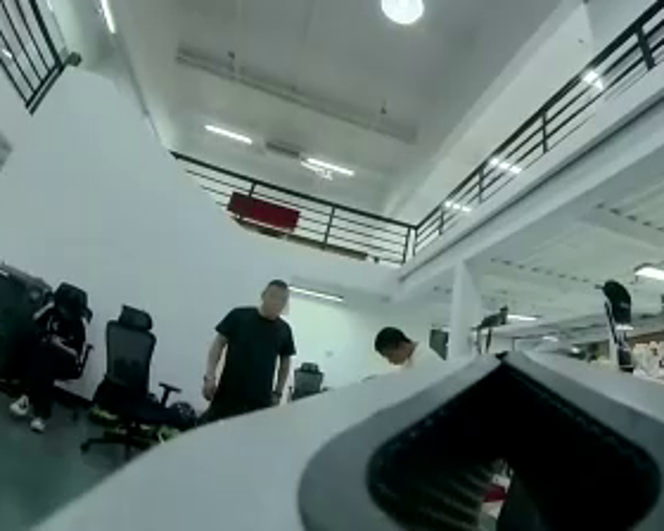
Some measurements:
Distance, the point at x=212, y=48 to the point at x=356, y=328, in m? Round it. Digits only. 5.88
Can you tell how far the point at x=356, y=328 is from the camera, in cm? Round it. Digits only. 659
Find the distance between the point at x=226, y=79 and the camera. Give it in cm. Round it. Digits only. 721
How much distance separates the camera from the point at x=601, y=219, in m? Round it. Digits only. 2.37
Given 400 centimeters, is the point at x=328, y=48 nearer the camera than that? no
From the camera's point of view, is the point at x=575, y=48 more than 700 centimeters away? no
